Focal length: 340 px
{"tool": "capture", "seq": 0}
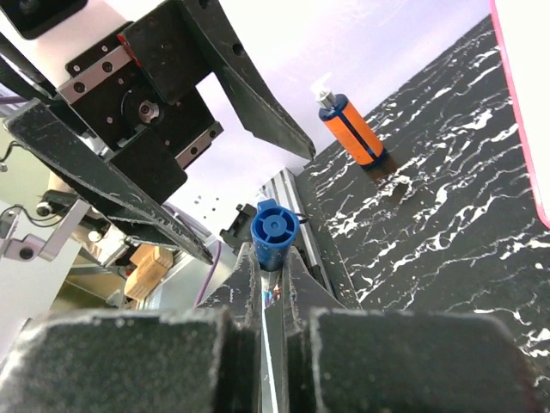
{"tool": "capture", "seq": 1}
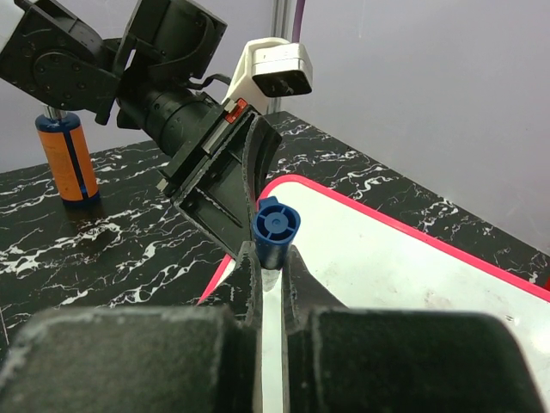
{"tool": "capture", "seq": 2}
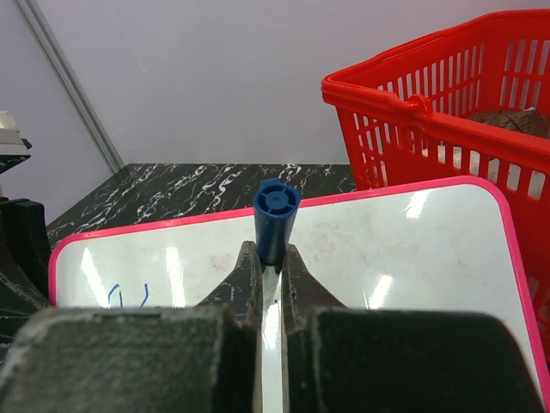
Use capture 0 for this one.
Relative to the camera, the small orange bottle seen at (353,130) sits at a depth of 0.565 m.
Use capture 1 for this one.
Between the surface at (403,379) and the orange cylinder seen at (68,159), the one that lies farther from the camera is the orange cylinder seen at (68,159).
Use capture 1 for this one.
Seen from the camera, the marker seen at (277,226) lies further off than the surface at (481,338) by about 0.055 m.
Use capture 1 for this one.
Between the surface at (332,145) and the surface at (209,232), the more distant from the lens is the surface at (332,145).
